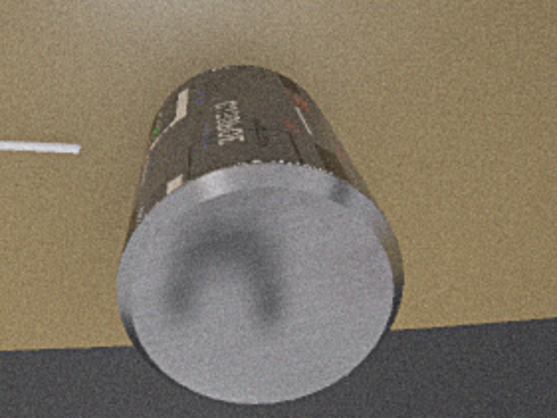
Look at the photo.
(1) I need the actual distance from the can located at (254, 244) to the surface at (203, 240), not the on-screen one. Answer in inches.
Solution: approximately 0.5in
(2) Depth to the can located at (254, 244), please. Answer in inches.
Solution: approximately 5.4in
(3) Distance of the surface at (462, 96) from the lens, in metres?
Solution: approximately 0.242m
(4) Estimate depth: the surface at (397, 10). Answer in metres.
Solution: approximately 0.224m
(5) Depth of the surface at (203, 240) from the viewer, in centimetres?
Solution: approximately 13.4cm
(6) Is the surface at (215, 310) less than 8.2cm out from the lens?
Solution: nope
